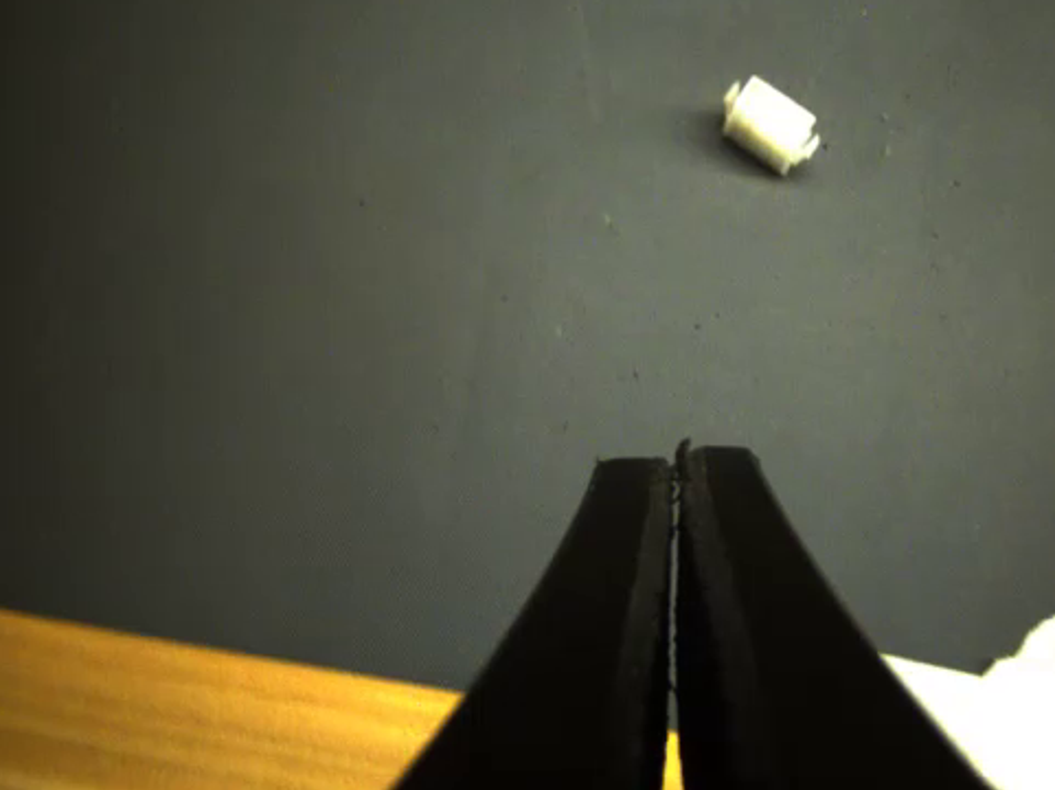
Camera stays still; the white terminal moves. Right or left to be horizontally centred? -> left
Is the white terminal narrow enough for the jaws at an opening of 40 mm? True or false? -> true
